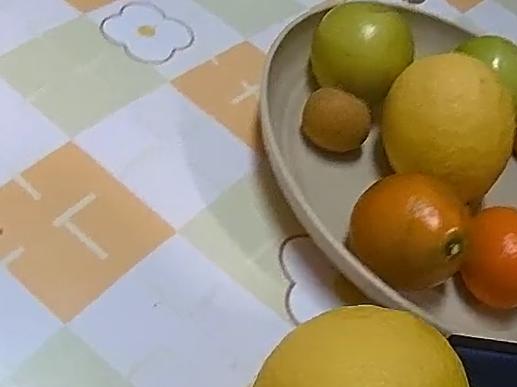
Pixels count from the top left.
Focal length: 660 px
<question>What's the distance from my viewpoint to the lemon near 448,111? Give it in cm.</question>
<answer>Somewhere near 24.7 cm.</answer>
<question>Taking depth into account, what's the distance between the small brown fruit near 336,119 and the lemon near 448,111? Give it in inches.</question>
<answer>Just about 1.9 in.</answer>
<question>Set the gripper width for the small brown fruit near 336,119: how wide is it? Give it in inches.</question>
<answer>About 1.1 in, judging by the image.</answer>
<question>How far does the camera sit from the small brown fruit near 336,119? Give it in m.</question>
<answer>Approximately 0.265 m.</answer>
